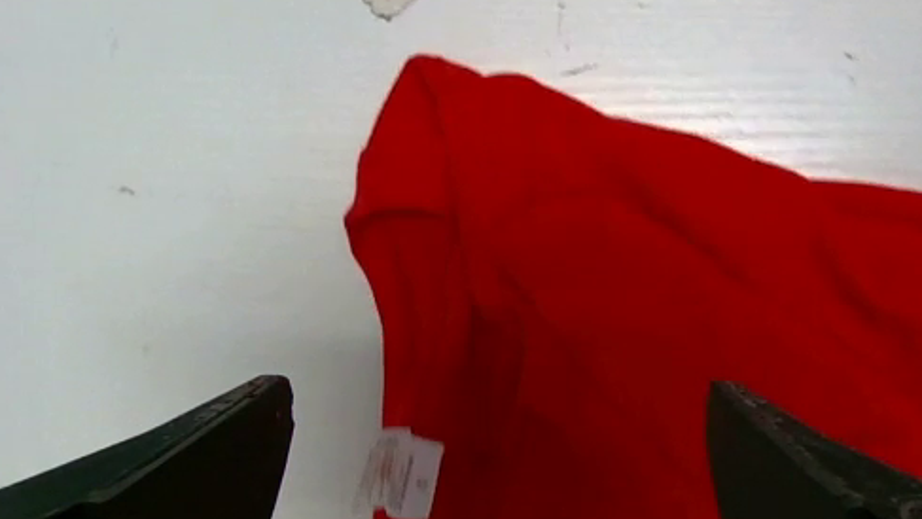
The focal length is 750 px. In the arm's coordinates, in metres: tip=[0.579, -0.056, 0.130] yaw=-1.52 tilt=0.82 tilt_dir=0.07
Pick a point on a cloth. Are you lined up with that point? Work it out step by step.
Cloth: pixel (631, 362)
Spot straight below the gripper: (514, 340)
Gap right in the picture ≈ 0.040 m
Gap up in the picture ≈ -0.007 m
Picture right, in the arm's axes = (cos(yaw), sin(yaw)) = (cos(-1.52), sin(-1.52)) = (0.051, -0.999)
Picture up, in the arm's axes = (-sin(yaw), cos(yaw)) = (0.999, 0.051)
Move = gap right × picture right + gap up × picture up = 0.040 × (0.051, -0.999) + (-0.007) × (0.999, 0.051) = (-0.005, -0.040) m
Goal = tip + move = (0.579, -0.056) + (-0.005, -0.040) = (0.574, -0.096) m
Distance to move = √((-0.005)² + (-0.040)²) = 0.040 m
Lined up (within 0.02 m)? 0.040 ≥ 0.02, so no
